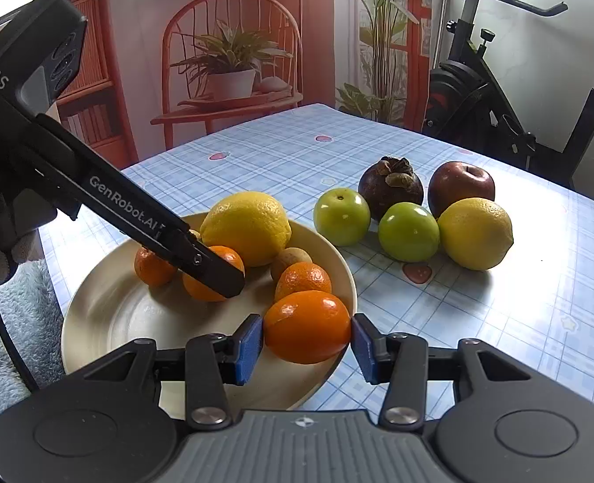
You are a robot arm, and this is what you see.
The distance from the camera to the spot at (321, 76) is 94.2 cm.
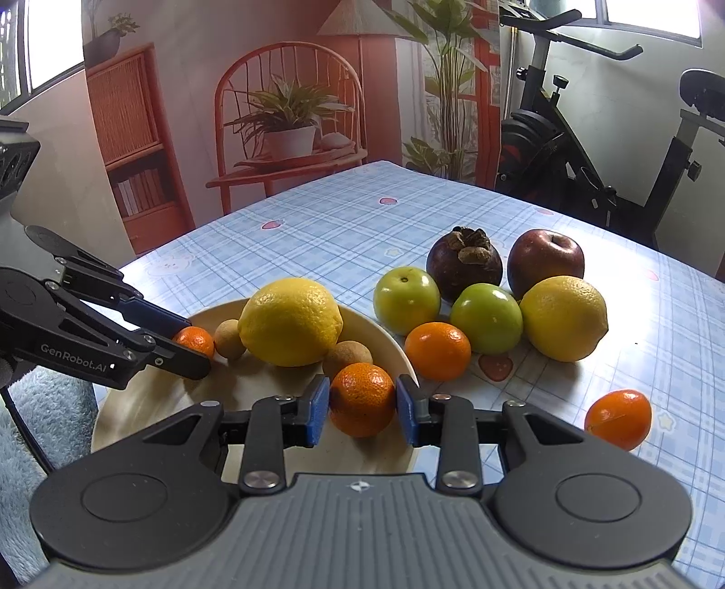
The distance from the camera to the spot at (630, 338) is 20.6 cm.
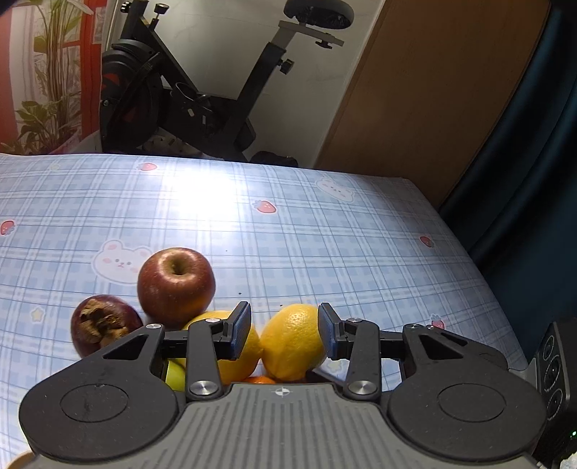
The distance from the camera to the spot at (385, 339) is 9.5 cm.
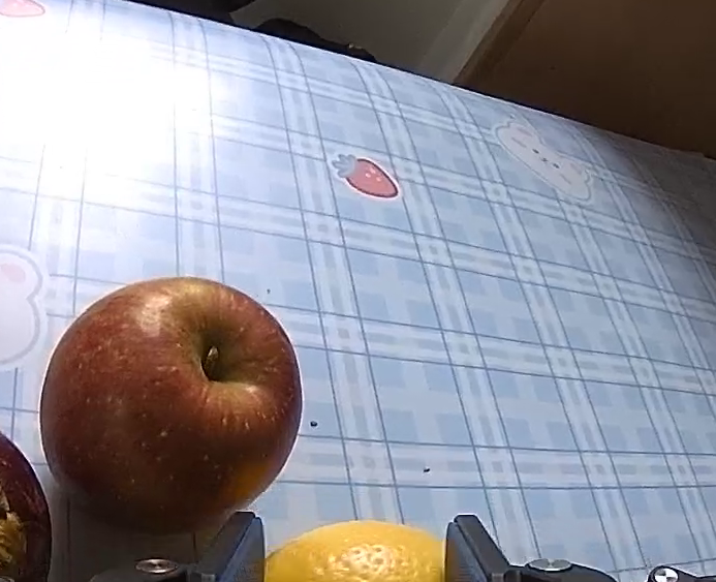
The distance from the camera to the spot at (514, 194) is 38.2 cm.
